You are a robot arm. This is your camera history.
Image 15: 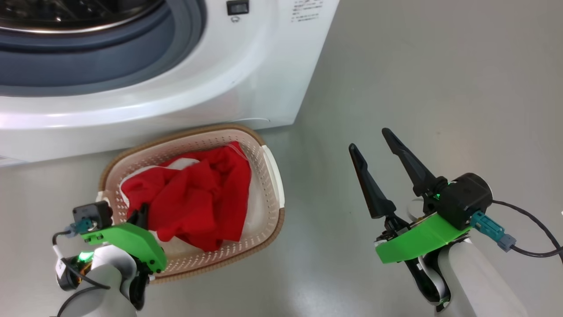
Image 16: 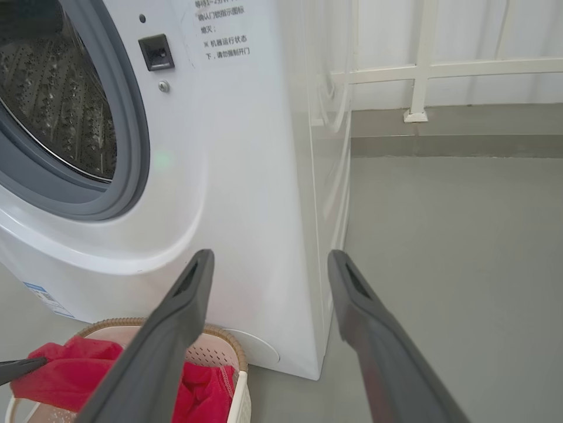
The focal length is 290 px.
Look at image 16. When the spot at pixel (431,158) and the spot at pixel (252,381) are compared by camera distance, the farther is the spot at pixel (431,158).
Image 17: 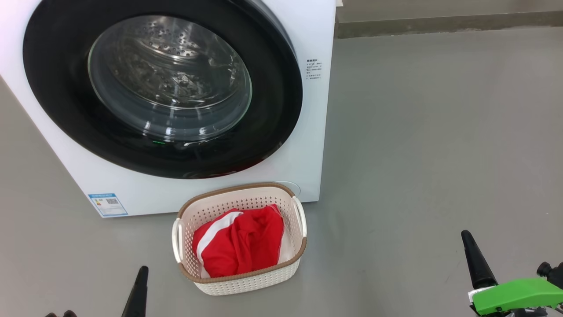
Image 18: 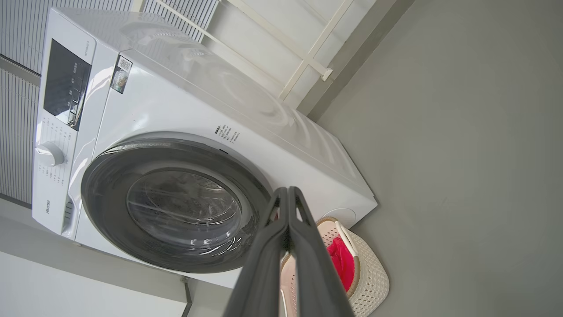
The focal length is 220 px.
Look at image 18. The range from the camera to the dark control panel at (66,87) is 408mm.
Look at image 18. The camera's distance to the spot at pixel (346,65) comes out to 1119mm.
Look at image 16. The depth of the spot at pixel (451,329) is 482mm.
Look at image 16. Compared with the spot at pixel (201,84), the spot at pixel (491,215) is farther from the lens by 512mm.
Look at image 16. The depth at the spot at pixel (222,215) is 243mm.
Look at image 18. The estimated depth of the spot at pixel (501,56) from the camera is 491mm.
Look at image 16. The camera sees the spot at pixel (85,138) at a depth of 477mm.
